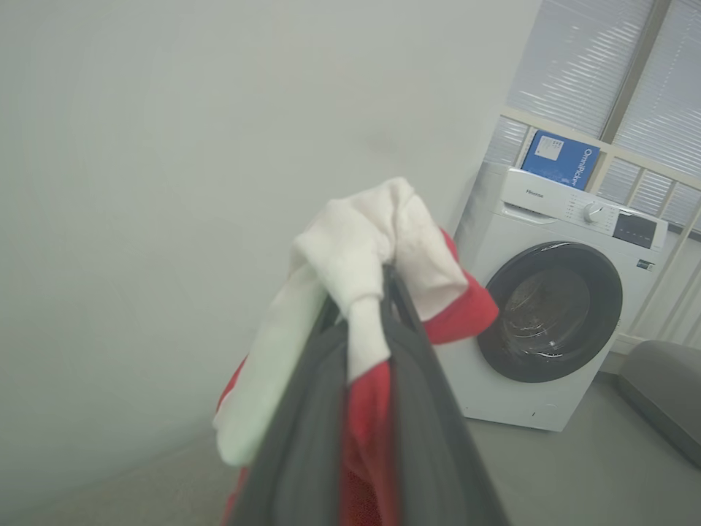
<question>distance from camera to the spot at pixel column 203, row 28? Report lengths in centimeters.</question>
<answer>44.3 cm</answer>
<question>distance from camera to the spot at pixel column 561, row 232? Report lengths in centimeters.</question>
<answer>78.6 cm</answer>
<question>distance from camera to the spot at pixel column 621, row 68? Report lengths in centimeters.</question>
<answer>123.1 cm</answer>
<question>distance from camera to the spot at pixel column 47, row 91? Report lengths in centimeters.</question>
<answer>34.4 cm</answer>
